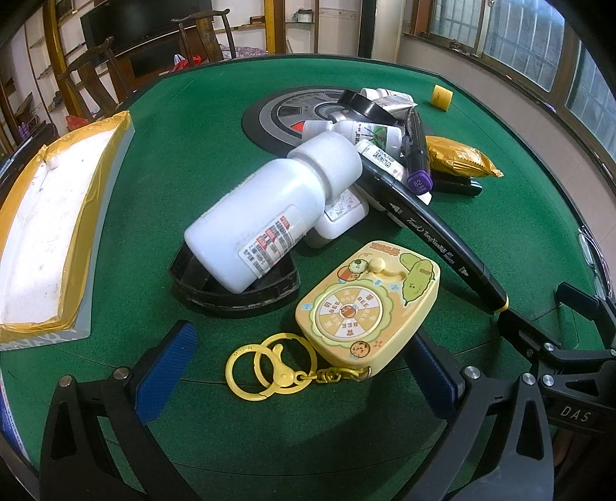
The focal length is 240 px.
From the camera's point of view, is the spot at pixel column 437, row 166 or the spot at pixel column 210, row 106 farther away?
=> the spot at pixel column 210, row 106
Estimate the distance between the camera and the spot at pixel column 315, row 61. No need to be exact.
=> 425 millimeters
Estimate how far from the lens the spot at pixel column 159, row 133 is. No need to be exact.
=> 240 millimeters
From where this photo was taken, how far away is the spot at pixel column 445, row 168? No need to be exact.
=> 153 millimeters
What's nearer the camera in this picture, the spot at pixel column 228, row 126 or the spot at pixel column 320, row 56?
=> the spot at pixel column 228, row 126
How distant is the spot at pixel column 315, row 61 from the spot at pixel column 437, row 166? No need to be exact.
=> 471 millimeters
